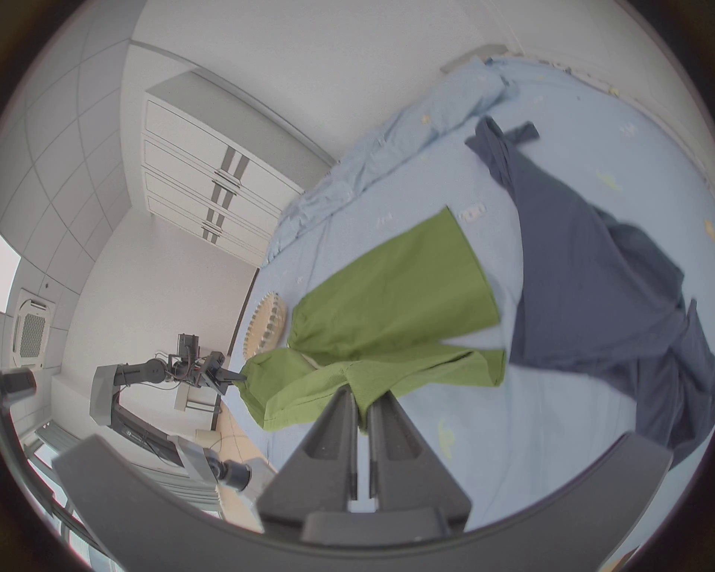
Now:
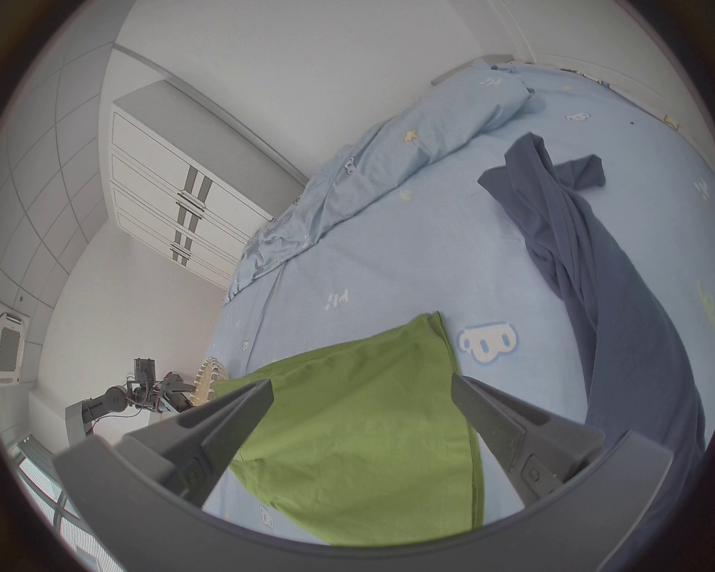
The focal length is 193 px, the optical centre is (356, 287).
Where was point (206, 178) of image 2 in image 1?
[243, 156]
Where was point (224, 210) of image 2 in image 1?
[259, 186]
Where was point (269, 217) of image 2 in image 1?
[301, 190]
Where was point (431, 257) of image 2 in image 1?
[441, 185]
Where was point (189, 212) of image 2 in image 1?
[224, 189]
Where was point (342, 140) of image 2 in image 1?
[363, 122]
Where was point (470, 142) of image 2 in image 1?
[465, 121]
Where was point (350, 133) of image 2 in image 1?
[370, 115]
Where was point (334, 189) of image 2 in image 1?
[371, 157]
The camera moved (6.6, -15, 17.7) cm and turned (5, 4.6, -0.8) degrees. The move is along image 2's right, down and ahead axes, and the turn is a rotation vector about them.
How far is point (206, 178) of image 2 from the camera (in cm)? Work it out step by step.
Same point in image 1: (243, 156)
Lens distortion: too large to triangulate
Depth ≈ 90.4 cm
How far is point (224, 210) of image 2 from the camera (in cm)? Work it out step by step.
Same point in image 1: (259, 186)
Lens distortion: too large to triangulate
Depth ≈ 112.2 cm
